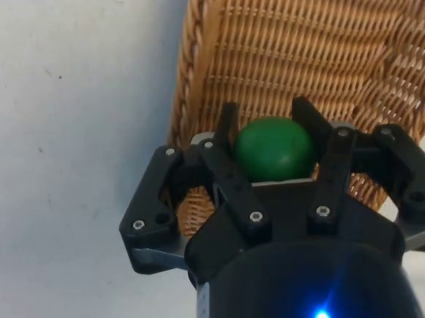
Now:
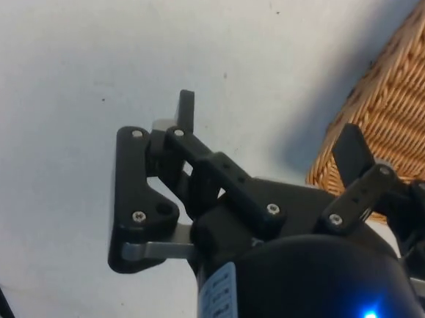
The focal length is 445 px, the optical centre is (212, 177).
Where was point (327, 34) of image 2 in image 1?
[123, 85]
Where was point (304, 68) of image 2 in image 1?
[120, 122]
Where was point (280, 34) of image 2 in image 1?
[74, 97]
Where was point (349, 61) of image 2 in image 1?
[162, 103]
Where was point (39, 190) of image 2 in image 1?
out of view
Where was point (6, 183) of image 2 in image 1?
out of view
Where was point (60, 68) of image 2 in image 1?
out of view
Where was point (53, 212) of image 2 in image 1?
out of view
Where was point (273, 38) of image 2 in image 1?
[68, 103]
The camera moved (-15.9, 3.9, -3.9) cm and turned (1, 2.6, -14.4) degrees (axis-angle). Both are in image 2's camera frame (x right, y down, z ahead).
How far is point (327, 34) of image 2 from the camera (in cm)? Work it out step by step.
Match in image 1: (123, 85)
Lens distortion: small
Corrected for the turn = (123, 85) rotated by (-1, -2.6, 14.4) degrees = (127, 70)
Shift in x = 127 − 327 = -200 px
Pixels from centre = 127 − 212 = -85 px
Depth = (focal length × move right − pixels from centre × move ahead) ÷ shift = (445 × (-15.9) − (-85) × (-3.9)) ÷ (-200) = (-7075.5 − 331.5) ÷ (-200) = -7407 ÷ (-200) = 37.0 cm
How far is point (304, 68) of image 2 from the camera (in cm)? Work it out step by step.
Match in image 1: (120, 122)
Lens distortion: small
Corrected for the turn = (120, 122) rotated by (-1, -2.6, 14.4) degrees = (115, 105)
Shift in x = 115 − 304 = -189 px
Pixels from centre = 115 − 212 = -97 px
Depth = (focal length × move right − pixels from centre × move ahead) ÷ shift = (445 × (-15.9) − (-97) × (-3.9)) ÷ (-189) = (-7075.5 − 378.3) ÷ (-189) = -7453.8 ÷ (-189) = 39.4 cm
